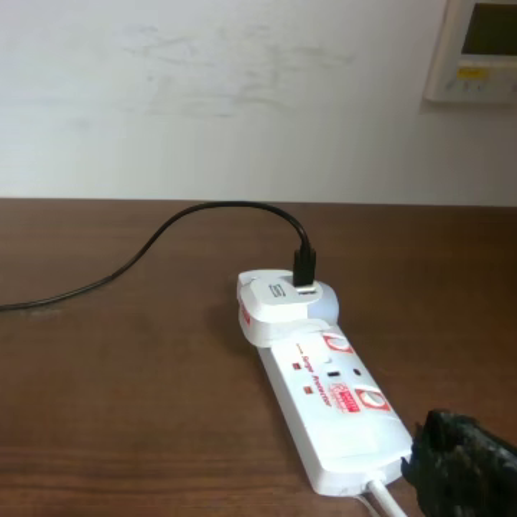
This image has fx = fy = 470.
**Question:** how far forward must the claw go to be level with the adapter at [352, 438]
Give it in cm.
**Answer:** 13.1 centimeters.

**Question:** To aim at the adapter at [352, 438], where should the TCP go, across and up or down (cm)?
**Answer:** Right by 8.8 centimeters; down by 13.7 centimeters.

